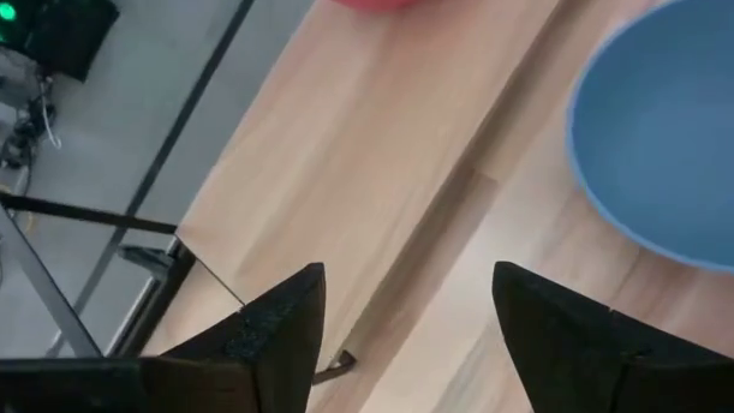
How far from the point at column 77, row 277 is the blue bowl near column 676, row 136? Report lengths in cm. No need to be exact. about 196 cm
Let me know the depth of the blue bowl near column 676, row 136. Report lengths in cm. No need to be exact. about 24 cm
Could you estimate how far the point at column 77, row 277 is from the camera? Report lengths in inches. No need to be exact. about 63 in
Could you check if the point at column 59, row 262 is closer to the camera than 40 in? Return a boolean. false
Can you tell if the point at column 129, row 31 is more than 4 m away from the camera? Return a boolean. false
